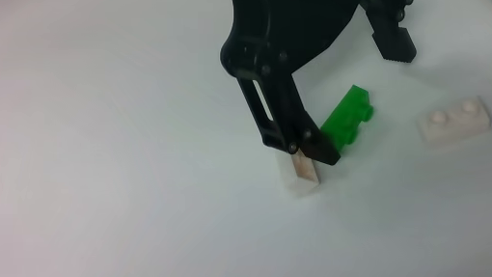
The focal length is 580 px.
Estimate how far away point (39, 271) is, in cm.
30.1
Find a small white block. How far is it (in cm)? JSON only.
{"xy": [300, 177], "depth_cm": 29.4}
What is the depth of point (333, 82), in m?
0.324
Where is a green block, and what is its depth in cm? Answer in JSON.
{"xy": [349, 118], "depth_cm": 29.1}
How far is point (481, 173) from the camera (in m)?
0.276
